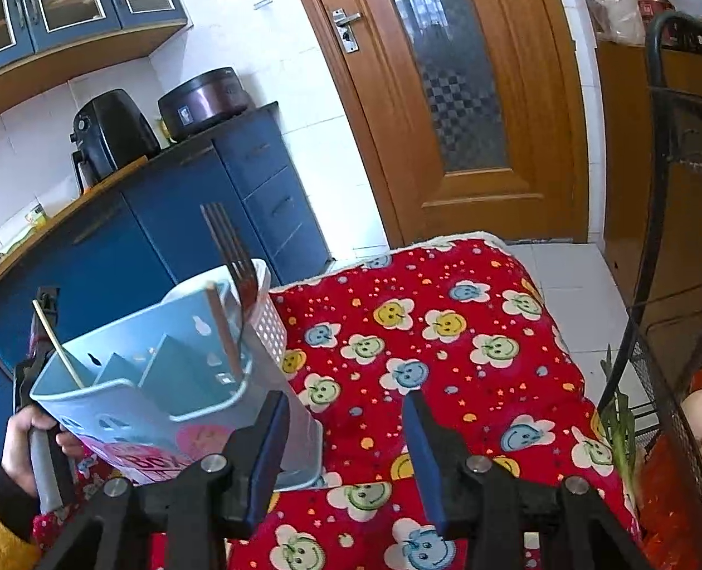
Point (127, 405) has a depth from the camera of 14.7 cm.
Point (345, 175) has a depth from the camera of 136.0 cm.
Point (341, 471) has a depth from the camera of 21.2 cm.
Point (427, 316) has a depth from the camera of 30.5 cm.
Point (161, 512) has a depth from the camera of 5.8 cm.
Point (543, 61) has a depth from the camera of 83.6 cm.
